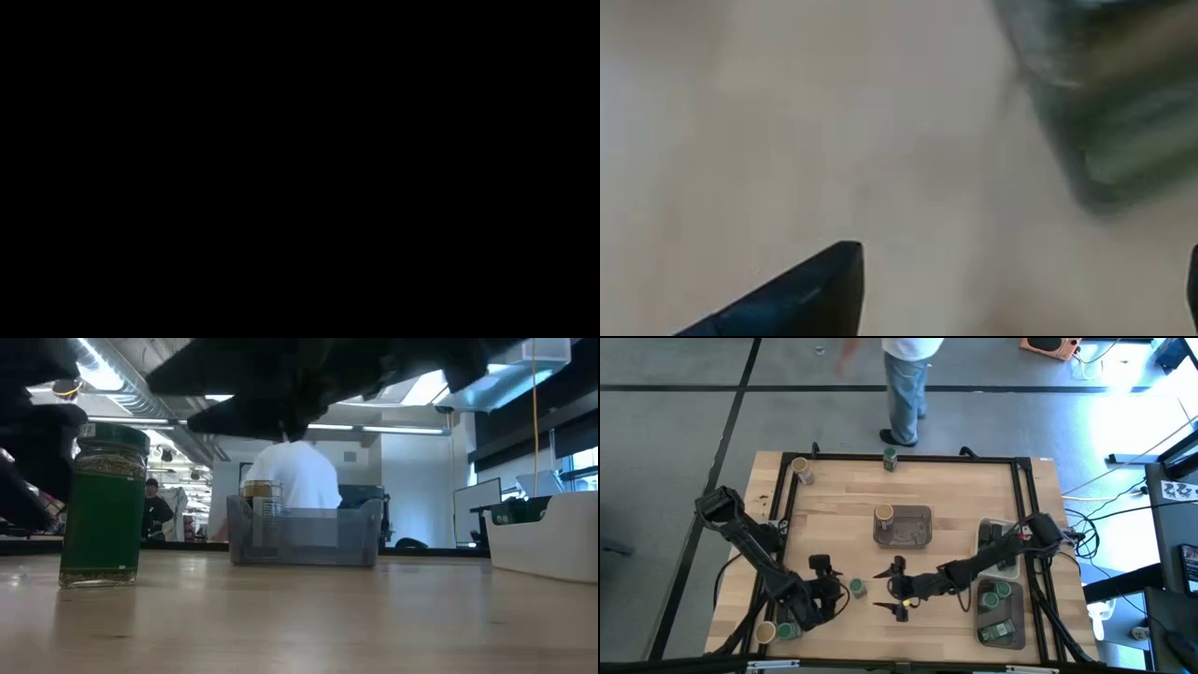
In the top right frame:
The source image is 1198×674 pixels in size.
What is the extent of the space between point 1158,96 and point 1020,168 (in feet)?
0.210

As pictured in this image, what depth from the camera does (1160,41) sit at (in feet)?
0.289

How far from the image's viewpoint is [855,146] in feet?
0.598

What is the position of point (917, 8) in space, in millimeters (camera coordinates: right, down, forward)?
(6, -48, 191)

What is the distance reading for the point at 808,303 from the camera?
3.32 inches

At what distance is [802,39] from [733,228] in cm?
6.2

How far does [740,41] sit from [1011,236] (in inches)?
4.32

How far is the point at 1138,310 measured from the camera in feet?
0.473

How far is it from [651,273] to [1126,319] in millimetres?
134

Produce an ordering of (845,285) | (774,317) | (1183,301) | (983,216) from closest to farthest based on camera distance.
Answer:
1. (774,317)
2. (845,285)
3. (1183,301)
4. (983,216)

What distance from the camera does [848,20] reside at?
19.7cm

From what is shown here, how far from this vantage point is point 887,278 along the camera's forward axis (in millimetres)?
167

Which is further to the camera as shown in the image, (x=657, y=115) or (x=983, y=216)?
(x=657, y=115)

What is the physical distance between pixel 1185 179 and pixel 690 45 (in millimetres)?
160

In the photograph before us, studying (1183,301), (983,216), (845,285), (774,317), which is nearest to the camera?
(774,317)

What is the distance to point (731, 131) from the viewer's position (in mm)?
198

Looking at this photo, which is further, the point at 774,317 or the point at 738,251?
the point at 738,251

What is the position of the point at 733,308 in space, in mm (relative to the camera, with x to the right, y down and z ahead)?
(-21, 18, 82)

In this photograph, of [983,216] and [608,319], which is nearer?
[983,216]

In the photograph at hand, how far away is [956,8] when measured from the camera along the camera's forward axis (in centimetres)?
18.6

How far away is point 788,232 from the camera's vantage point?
180 mm

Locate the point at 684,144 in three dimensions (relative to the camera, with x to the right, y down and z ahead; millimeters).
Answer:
(-66, -7, 202)

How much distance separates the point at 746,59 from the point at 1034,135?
3.80 inches
